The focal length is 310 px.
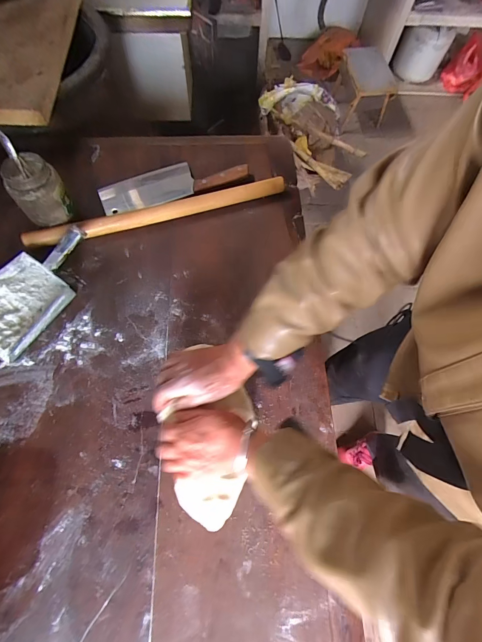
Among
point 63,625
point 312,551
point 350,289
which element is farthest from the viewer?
point 63,625

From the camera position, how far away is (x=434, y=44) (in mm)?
1679

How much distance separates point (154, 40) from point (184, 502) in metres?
1.302

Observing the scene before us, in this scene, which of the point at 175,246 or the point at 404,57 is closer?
the point at 175,246

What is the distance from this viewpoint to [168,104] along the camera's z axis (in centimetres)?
123.3

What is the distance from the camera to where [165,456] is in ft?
1.222

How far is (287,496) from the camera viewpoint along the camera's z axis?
287mm

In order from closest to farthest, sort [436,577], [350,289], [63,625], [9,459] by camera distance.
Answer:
[436,577] < [350,289] < [63,625] < [9,459]

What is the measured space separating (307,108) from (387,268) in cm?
162.4

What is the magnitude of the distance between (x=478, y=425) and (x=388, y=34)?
2.179 meters

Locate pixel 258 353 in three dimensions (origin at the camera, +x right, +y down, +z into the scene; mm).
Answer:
(20, 38, 364)

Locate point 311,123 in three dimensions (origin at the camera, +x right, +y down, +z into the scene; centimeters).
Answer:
(37.1, -103.8, 164.4)

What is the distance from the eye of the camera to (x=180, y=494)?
396 millimetres

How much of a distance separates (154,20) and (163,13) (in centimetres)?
3.9

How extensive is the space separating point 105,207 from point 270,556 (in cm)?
66.7

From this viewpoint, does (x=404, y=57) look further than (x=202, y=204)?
Yes

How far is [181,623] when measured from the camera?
14.90 inches

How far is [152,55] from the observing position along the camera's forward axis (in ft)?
3.473

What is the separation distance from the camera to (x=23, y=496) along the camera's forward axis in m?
0.423

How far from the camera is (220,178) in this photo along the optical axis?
63.9 centimetres

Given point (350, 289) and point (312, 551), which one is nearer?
point (312, 551)

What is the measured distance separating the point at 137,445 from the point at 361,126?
1945 mm

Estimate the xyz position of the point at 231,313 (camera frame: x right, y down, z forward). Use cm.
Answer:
(-1.8, -1.3, 55.0)
